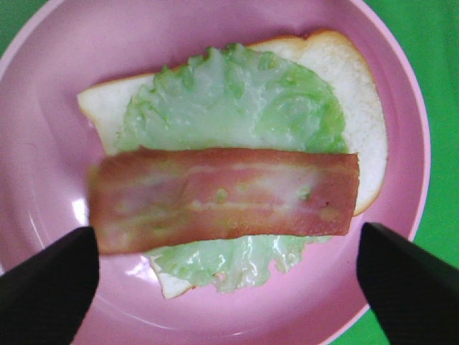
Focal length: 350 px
- width (the bacon) (inches): 1.7
- depth reading for the bacon (inches): 6.1
- the bacon overall length (inches): 4.9
